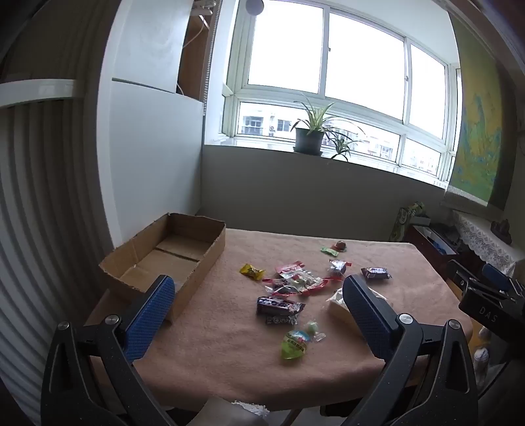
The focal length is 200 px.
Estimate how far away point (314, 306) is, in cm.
32.7
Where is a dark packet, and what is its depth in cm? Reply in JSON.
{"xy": [376, 272], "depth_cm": 39.7}
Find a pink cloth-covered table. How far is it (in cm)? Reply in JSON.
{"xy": [229, 343], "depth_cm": 24.7}
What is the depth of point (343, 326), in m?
0.285
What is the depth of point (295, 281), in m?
0.375
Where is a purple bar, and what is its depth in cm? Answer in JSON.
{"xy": [279, 304], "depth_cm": 29.9}
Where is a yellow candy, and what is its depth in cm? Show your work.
Pixel: (251, 271)
Edges: (241, 267), (263, 277)
Apparent span = sqrt((263 - 241)^2 + (277 - 267)^2) = 24 px
Real span ≈ 5.0 cm
Depth = focal length * real span / apparent span = 200 * 5.0 / 24 = 41.7 cm
